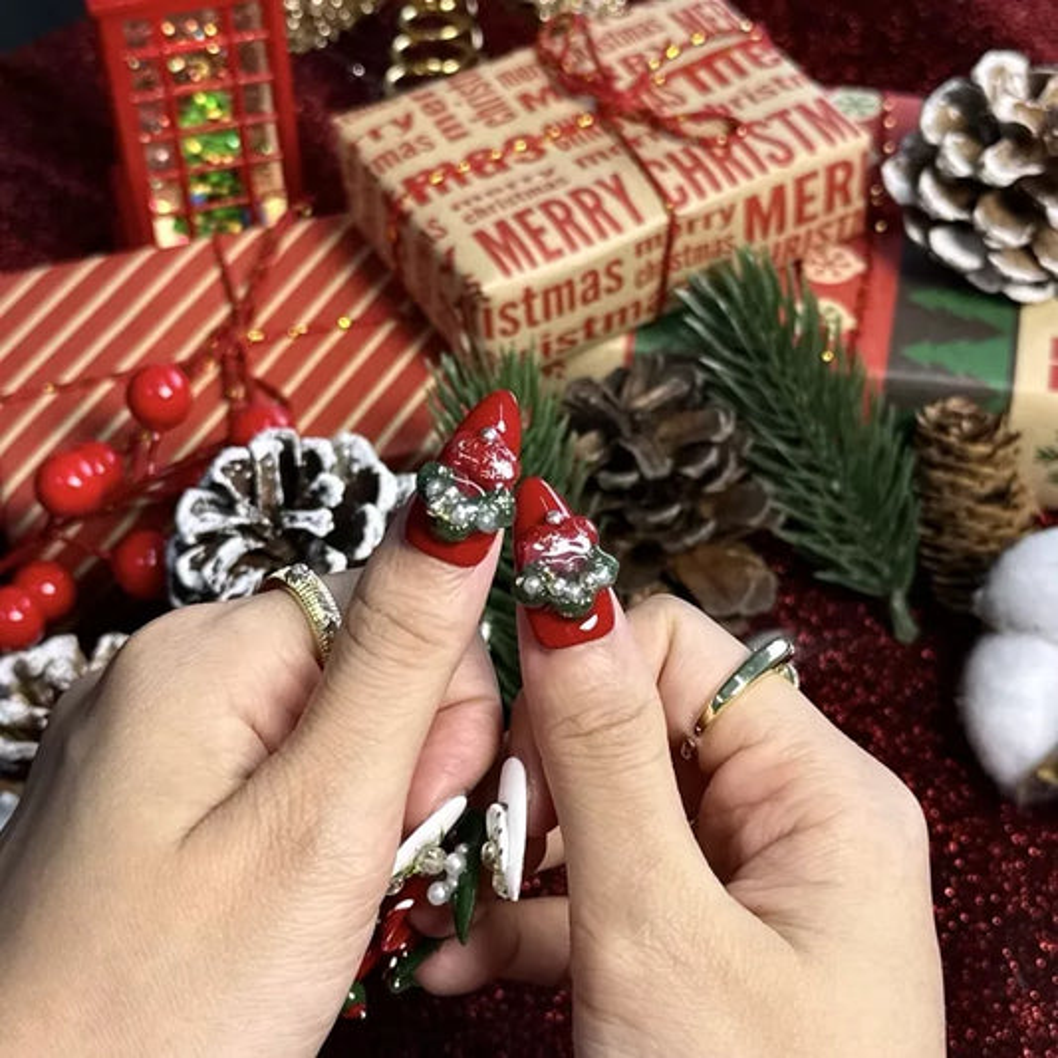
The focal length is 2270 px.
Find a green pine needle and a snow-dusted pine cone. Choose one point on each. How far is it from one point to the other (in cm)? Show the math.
Green pine needle: at (812, 429), depth ≈ 48.6 cm
Snow-dusted pine cone: at (280, 513), depth ≈ 47.0 cm
Difference in the image plane ≈ 11.4 cm
Depth difference = 48.6 - 47.0 = 1.6 cm
Distance = sqrt(difference in the image plane^2 + depth difference^2) = sqrt(11.4^2 + 1.6^2) = 11.5 cm
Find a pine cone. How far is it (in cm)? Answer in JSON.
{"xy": [667, 479], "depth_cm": 47.4}
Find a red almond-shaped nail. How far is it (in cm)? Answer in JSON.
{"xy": [477, 469], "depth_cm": 34.7}
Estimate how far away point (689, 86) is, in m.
0.533
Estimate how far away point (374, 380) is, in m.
0.513
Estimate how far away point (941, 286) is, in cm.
52.4
